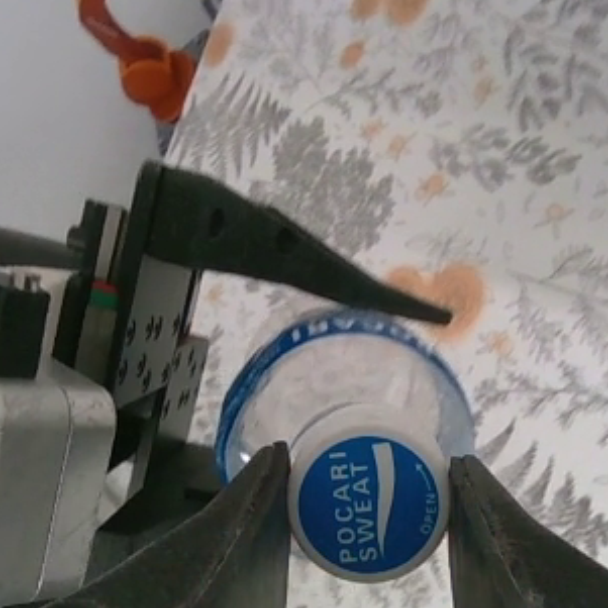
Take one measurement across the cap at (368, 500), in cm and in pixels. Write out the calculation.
Actual size ≈ 3.1 cm
Edges: (368, 404), (368, 582)
Size in the image = 582 - 404 = 178 px
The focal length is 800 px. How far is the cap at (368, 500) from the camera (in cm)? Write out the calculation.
Distance = focal length × actual size / size in the image = 800 × 3.1 / 178 = 13.9 cm
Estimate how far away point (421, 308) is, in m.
0.264
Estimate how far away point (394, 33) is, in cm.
53.6
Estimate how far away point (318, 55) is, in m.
0.587
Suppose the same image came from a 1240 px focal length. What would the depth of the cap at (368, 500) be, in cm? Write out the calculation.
Distance = focal length × actual size / size in the image = 1240 × 3.1 / 178 = 21.6 cm
